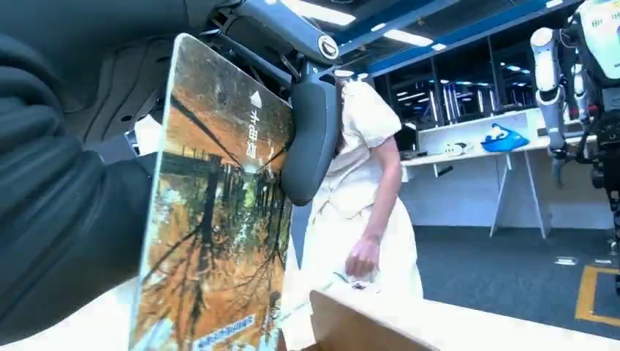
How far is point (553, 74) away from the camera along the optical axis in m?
1.408

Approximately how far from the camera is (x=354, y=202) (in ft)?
2.928

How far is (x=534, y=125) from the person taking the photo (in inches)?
81.10

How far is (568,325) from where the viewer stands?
4.080 feet

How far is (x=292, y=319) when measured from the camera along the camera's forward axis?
43.4cm

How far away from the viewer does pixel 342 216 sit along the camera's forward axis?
90.2 cm
